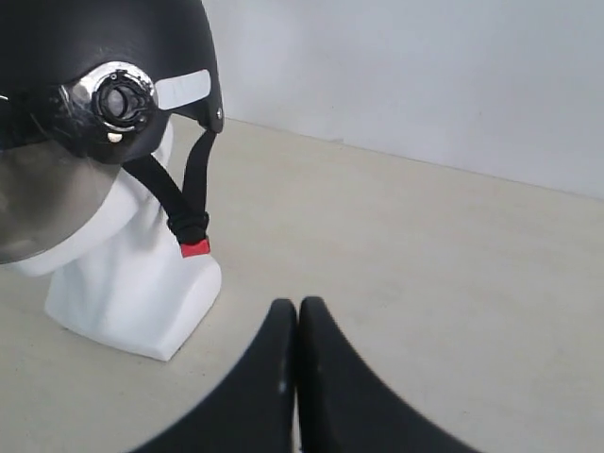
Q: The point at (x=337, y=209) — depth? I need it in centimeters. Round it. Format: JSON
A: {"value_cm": 69}
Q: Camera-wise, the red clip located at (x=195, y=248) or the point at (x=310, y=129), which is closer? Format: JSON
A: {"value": "red clip located at (x=195, y=248)"}
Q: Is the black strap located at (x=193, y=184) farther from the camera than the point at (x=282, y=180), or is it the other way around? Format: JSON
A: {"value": "point at (x=282, y=180)"}
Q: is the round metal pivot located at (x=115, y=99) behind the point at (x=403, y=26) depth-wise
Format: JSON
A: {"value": false}
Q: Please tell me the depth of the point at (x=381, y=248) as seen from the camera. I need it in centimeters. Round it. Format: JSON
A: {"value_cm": 62}
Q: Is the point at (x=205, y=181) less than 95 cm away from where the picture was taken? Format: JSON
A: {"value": true}
